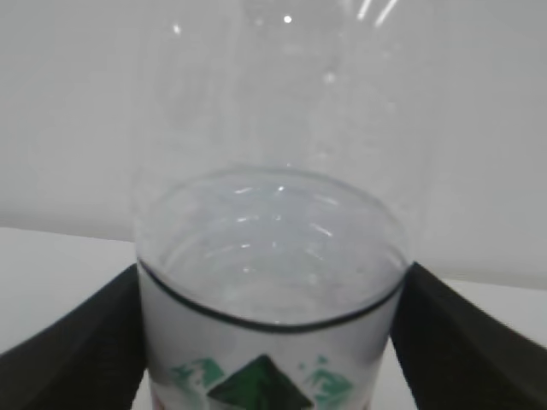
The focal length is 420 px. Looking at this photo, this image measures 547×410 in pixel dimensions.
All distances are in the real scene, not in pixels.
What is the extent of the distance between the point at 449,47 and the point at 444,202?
0.097 m

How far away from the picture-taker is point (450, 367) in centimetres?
8.4

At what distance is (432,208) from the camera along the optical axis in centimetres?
27.7

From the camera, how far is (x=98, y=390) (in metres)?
0.080

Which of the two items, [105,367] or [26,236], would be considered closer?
[105,367]

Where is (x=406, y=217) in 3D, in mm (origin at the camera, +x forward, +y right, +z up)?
(283, 88, -19)

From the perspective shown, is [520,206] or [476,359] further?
[520,206]

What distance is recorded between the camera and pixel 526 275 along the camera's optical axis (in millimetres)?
289

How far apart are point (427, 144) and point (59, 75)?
0.231 m

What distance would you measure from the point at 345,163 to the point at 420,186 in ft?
0.166

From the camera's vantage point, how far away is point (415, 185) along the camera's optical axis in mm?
272

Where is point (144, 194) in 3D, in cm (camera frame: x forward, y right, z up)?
(29.3, -9.2, -0.3)

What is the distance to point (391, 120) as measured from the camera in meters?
0.254

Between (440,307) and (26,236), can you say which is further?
(26,236)

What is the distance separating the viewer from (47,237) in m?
0.285

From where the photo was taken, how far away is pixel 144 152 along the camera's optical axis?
0.284 meters

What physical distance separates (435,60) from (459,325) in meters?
0.189

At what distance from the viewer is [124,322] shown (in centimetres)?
9.3

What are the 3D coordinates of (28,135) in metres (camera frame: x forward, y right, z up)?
(0.281, -0.164, 0.036)

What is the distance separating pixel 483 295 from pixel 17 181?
31.9 cm

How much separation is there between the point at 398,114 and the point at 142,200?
0.590 feet
